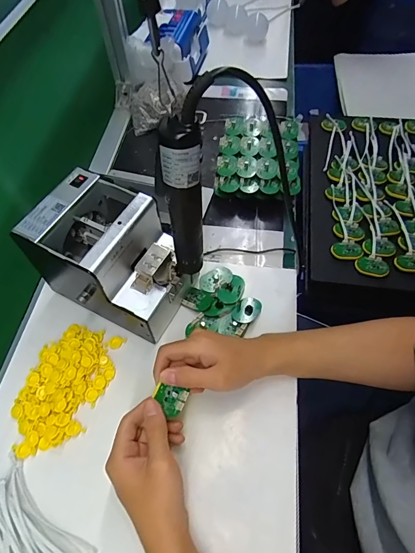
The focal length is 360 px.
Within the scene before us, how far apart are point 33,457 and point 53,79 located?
2.475 ft

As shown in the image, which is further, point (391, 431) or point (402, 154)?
point (402, 154)

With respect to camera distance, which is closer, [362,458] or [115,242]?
[115,242]

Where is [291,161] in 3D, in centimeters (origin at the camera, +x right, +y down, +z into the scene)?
(14.1, -19.5, 60.5)

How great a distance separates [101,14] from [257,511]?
0.824m

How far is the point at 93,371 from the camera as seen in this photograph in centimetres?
46.4

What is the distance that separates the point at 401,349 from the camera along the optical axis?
437 millimetres

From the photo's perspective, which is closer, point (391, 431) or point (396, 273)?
point (391, 431)

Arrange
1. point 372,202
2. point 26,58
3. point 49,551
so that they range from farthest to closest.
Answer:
point 26,58, point 372,202, point 49,551

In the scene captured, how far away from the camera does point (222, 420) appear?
435mm

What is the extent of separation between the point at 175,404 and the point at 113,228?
0.690 ft

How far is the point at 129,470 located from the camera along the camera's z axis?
0.347m

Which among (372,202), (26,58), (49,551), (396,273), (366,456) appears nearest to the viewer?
(49,551)

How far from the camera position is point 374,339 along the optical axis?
1.445 ft

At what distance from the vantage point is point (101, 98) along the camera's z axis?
0.779 meters

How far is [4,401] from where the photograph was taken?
464 millimetres

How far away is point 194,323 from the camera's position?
49.1 centimetres

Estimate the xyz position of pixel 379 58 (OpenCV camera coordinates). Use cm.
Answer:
(54.1, -68.5, 112.3)

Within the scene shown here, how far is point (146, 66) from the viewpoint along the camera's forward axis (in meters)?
0.707

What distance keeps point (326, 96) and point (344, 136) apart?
48.3 cm

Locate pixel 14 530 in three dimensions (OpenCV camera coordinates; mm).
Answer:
(-201, 264, 374)

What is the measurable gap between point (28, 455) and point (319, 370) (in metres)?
0.359

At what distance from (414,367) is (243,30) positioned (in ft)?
2.996
